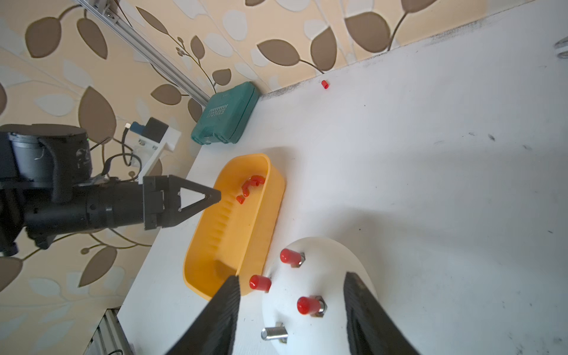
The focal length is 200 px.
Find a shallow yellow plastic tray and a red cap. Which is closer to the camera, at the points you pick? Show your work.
Shallow yellow plastic tray: pixel (227, 250), depth ~ 42.3 cm
Red cap: pixel (259, 282), depth ~ 19.0 cm
Depths: 19.0 < 42.3
Answer: red cap
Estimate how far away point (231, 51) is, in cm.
56.3
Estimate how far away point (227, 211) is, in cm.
46.1
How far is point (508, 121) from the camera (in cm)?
23.8
